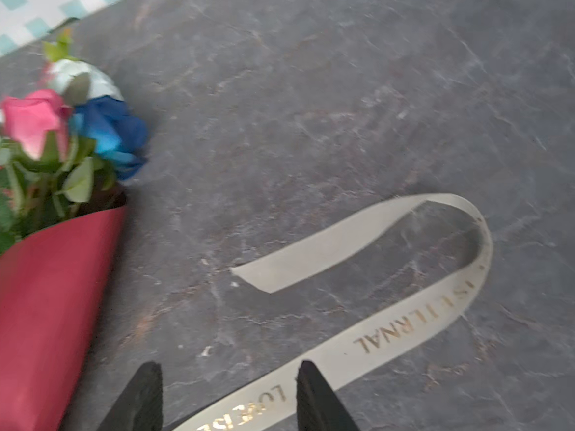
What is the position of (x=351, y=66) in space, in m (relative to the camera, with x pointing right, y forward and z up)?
(0.052, 0.291, 0.120)

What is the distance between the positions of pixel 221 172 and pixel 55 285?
14.7 cm

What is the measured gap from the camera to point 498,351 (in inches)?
8.47

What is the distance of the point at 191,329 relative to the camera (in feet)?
0.78

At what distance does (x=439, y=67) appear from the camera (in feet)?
0.92

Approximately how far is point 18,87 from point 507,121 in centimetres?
50.2

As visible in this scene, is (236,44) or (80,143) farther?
(236,44)

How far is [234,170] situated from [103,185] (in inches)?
4.61

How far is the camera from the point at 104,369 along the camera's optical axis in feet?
0.77

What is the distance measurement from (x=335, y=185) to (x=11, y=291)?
235 mm

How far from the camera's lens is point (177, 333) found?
238mm

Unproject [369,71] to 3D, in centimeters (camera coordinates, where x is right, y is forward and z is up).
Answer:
(6.6, 28.7, 11.3)

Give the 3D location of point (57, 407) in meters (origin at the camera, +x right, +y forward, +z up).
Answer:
(-0.151, 0.200, -0.119)

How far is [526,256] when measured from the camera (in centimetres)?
22.9

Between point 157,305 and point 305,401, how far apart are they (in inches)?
7.43

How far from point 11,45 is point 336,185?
514 millimetres

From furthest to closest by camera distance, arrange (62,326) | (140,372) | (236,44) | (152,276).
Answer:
(236,44) → (152,276) → (62,326) → (140,372)

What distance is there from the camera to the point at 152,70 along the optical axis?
0.33 m

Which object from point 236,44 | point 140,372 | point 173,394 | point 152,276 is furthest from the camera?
point 236,44

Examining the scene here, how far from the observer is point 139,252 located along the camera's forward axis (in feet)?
0.86

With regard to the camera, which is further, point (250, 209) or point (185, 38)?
point (185, 38)

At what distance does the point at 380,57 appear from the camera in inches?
11.40

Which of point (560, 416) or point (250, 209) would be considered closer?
point (560, 416)
